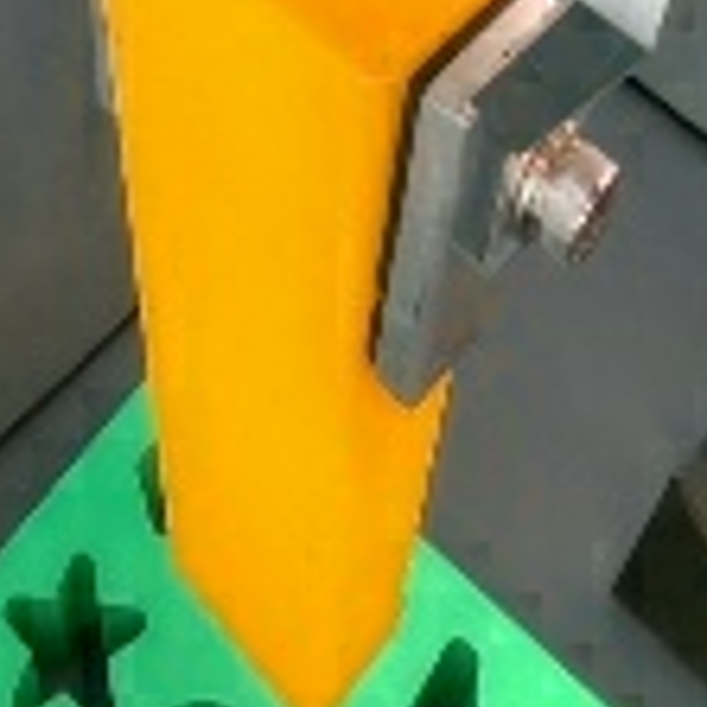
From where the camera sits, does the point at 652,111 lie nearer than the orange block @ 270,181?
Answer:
no
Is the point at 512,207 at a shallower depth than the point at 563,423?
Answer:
yes
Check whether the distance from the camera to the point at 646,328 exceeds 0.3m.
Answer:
yes
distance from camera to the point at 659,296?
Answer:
Looks like 0.567m.
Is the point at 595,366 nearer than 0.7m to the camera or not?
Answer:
yes
